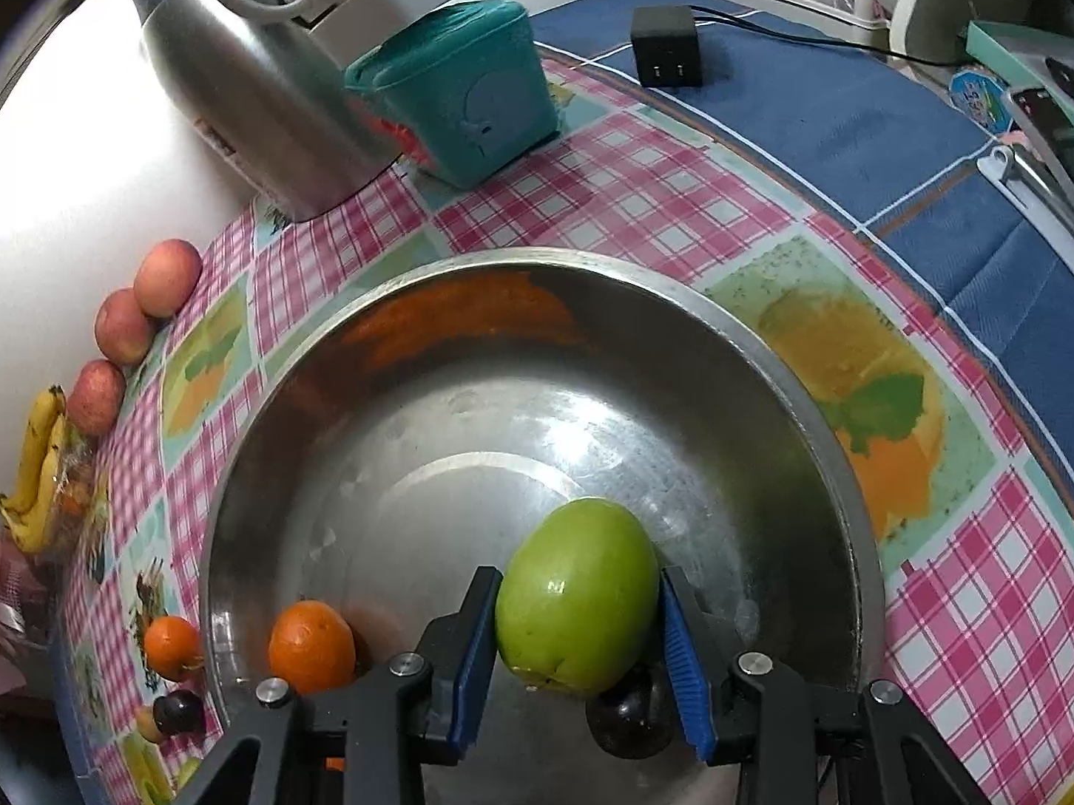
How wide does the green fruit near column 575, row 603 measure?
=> 38 mm
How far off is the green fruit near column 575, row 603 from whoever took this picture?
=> 99 mm
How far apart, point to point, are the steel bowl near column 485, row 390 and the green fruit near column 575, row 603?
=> 90 mm
